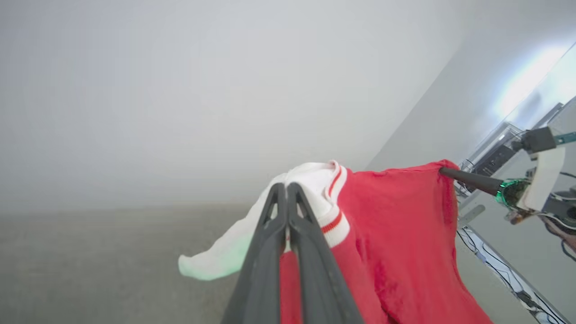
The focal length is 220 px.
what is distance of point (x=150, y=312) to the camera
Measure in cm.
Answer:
19.6 centimeters
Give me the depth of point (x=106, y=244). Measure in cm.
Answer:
22.8 centimeters
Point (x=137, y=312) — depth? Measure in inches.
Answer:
7.6 inches
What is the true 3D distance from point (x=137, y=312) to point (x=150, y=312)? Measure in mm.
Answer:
11 millimeters
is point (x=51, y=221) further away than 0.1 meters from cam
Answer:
yes
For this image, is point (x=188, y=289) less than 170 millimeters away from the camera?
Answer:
no
